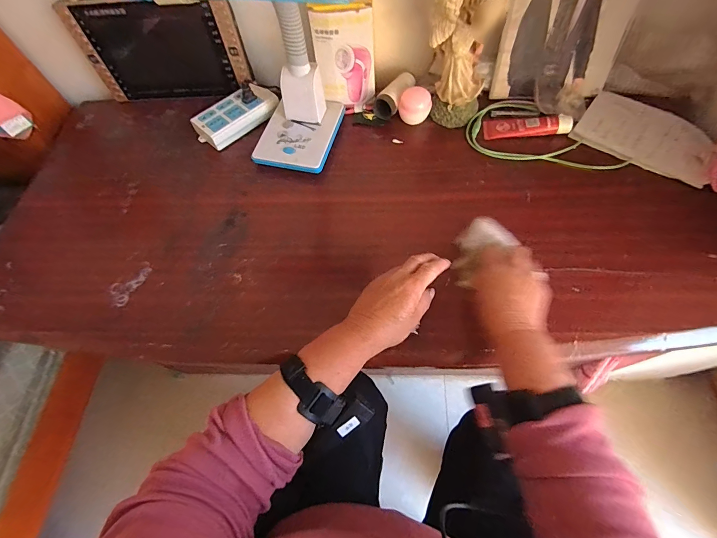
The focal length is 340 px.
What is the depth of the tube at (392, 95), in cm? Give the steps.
Edge pixels: (408, 72), (378, 117)
Physical size: about 10.2 cm
Apparent size = sqrt((408 - 378)^2 + (117 - 72)^2) = 54 px
Depth = focal length * physical size / apparent size = 340 * 10.2 / 54 = 64.2 cm
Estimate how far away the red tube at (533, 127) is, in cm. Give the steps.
Edge pixels: (481, 129), (573, 123)
Physical size: about 15.8 cm
Apparent size = sqrt((573 - 481)^2 + (129 - 123)^2) = 92 px
Depth = focal length * physical size / apparent size = 340 * 15.8 / 92 = 58.4 cm
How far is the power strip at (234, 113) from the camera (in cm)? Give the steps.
Edge pixels: (197, 140), (272, 92)
Physical size: about 16.7 cm
Apparent size = sqrt((272 - 197)^2 + (140 - 92)^2) = 89 px
Depth = focal length * physical size / apparent size = 340 * 16.7 / 89 = 63.8 cm
